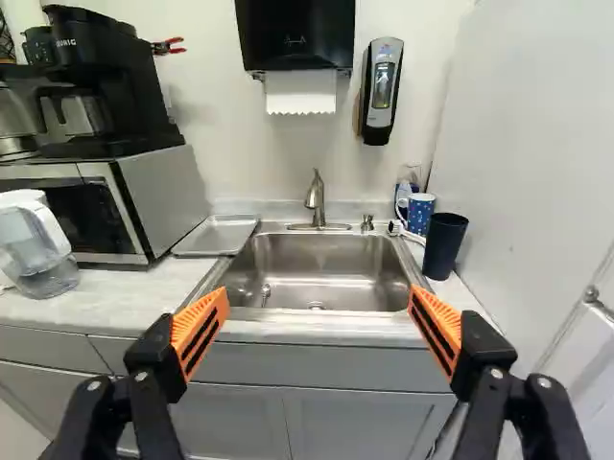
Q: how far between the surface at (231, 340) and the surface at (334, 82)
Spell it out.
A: Seventy-two centimetres
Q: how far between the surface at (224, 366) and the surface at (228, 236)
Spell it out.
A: Forty-seven centimetres
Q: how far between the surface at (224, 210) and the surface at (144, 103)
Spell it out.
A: Forty-six centimetres
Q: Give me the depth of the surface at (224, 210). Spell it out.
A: One hundred two centimetres
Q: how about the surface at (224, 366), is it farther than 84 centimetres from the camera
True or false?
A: False
